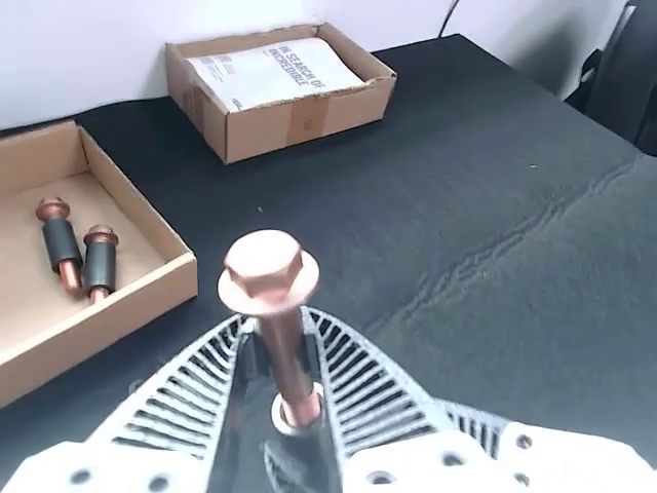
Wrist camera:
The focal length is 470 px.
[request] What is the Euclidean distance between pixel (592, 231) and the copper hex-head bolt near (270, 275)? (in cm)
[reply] They're about 43.8 cm apart.
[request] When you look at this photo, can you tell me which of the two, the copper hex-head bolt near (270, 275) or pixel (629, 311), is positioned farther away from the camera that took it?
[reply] Pixel (629, 311), I'd say.
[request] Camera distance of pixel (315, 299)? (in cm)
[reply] It's about 32.1 cm away.
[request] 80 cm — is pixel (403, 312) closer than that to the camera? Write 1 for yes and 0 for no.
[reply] 1
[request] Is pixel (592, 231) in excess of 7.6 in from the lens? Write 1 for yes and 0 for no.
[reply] 1
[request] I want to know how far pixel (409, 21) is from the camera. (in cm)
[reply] 58.5 cm from the camera.
